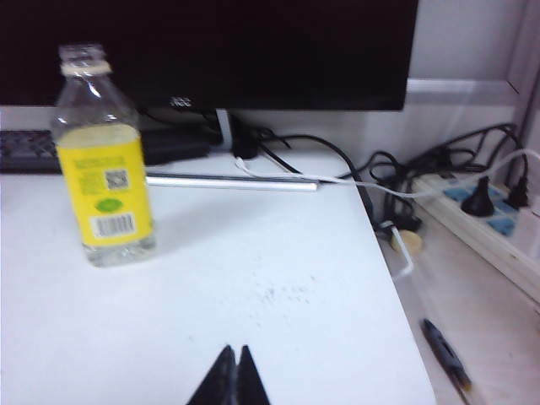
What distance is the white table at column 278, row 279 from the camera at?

Approx. 30.8 centimeters.

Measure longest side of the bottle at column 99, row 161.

Approx. 16.9 centimeters.

